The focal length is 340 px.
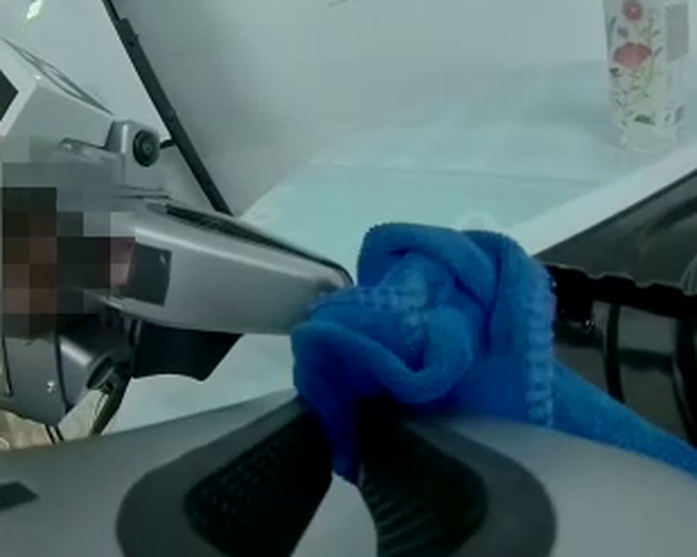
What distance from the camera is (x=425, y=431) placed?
0.080 m

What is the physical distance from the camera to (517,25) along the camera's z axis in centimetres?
50.2

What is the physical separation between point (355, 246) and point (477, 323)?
23.6 cm

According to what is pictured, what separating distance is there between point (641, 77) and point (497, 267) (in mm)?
302

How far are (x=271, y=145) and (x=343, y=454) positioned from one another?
1084mm

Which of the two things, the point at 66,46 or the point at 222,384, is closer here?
the point at 222,384

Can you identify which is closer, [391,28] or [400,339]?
[400,339]

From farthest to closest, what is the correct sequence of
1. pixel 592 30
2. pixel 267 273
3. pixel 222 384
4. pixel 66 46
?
1. pixel 66 46
2. pixel 592 30
3. pixel 222 384
4. pixel 267 273

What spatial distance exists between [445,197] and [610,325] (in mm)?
257

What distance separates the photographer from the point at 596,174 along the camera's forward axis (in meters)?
0.273

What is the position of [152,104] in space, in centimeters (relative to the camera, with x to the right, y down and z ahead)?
(-48.3, -40.5, 68.8)

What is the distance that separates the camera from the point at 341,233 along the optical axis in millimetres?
353

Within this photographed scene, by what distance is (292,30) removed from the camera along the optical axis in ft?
2.340

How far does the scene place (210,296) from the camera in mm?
103

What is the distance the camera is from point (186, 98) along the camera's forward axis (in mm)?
1058

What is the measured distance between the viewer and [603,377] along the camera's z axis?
9.5cm

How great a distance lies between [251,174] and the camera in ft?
3.934

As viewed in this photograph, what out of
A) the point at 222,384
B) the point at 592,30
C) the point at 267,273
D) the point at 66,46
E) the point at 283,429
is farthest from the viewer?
the point at 66,46

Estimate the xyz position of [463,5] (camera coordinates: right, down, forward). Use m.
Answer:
(0.231, -0.529, 0.517)

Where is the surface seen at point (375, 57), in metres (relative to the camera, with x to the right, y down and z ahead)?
(0.064, -0.510, 0.683)

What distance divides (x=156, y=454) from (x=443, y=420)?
0.069m

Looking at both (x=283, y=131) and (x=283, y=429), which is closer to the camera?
(x=283, y=429)

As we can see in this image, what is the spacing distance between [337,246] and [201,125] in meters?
1.090
